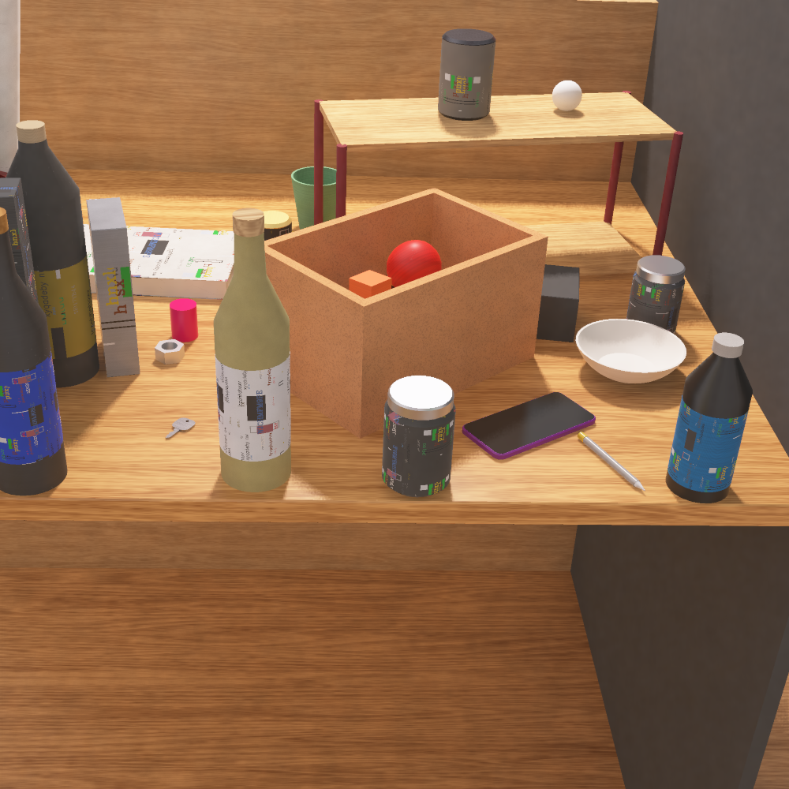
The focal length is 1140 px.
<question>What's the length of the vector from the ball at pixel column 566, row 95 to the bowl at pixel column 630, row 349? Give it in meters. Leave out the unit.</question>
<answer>0.39</answer>
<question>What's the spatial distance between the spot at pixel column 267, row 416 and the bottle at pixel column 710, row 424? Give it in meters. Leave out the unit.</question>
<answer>0.46</answer>
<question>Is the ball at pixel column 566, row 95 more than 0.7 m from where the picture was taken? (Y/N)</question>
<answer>Y</answer>
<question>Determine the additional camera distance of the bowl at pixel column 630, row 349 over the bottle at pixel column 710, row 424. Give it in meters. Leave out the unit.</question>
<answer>0.32</answer>
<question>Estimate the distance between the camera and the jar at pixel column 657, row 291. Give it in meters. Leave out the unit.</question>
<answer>1.49</answer>
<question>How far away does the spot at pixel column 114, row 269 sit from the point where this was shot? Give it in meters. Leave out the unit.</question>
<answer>1.33</answer>
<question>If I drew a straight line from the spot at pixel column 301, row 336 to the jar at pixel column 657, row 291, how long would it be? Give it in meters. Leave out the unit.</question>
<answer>0.49</answer>
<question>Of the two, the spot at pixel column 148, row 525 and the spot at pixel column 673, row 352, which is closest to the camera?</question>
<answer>spot at pixel column 673, row 352</answer>
